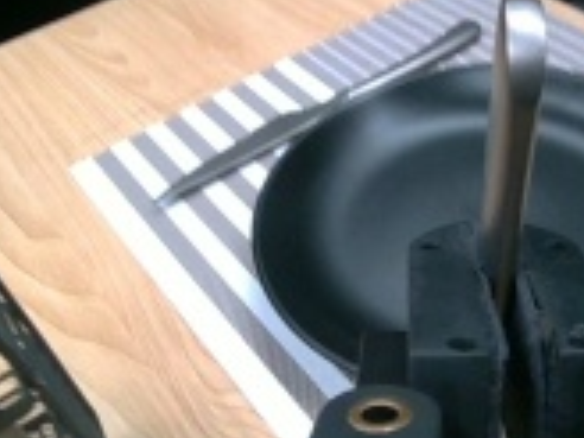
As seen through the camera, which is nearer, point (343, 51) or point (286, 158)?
point (286, 158)

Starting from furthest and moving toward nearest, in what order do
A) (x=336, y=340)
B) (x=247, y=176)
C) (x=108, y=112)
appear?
(x=108, y=112) > (x=247, y=176) > (x=336, y=340)

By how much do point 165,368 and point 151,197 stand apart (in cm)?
11.6

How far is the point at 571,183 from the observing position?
1.180 feet

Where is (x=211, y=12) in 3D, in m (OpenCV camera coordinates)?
(-0.054, -0.146, 0.567)

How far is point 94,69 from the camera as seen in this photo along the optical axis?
0.54 metres

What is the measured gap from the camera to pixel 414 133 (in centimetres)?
40.4

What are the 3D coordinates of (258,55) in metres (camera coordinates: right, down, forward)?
(-0.020, -0.106, 0.516)

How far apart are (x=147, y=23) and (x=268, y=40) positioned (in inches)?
3.90

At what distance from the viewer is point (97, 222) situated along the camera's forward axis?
427 millimetres

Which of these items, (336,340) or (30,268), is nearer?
(336,340)

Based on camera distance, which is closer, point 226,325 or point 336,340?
point 336,340

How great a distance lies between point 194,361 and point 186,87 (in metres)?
0.21

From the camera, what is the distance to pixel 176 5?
582 millimetres

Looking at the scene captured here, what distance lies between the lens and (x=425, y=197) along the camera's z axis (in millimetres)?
376

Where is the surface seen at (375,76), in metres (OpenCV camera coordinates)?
(0.051, -0.085, 0.460)

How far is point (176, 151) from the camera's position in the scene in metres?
0.46

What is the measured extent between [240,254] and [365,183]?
0.232 ft

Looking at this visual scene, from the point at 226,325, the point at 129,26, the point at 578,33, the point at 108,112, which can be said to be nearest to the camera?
the point at 226,325

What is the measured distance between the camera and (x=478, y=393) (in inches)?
2.91

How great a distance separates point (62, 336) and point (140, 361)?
4.5 cm

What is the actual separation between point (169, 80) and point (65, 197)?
110 millimetres

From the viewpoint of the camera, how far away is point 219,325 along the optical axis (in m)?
0.36
